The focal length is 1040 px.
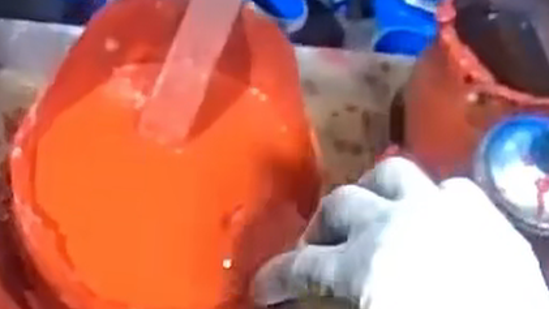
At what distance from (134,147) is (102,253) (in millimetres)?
59

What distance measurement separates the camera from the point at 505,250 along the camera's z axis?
0.431 metres

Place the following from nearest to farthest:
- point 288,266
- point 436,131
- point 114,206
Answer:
point 288,266 < point 114,206 < point 436,131

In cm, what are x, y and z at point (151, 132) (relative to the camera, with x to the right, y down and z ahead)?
(-6.5, -1.2, 55.1)

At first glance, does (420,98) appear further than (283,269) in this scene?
Yes

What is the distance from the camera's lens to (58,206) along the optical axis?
0.538m

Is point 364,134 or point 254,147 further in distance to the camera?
point 364,134

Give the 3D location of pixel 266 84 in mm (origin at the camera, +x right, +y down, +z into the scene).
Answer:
(-4, -39, 572)

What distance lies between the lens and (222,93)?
22.43 inches

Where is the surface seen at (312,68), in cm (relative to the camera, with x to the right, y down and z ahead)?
(2.6, -5.9, 71.7)

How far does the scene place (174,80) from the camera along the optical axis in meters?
0.545

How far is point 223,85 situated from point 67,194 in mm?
105

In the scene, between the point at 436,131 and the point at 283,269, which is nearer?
the point at 283,269

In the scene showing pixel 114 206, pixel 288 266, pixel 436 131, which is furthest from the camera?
pixel 436 131

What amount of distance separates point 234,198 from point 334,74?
184 millimetres

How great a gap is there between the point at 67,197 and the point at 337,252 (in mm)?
180

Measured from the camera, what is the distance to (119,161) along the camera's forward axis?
548 millimetres

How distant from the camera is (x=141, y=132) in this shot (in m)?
0.549

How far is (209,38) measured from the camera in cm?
54.2

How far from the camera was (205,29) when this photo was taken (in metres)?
0.541

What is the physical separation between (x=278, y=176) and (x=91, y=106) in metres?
0.107

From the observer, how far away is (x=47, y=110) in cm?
53.7

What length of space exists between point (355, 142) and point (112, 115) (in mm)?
194
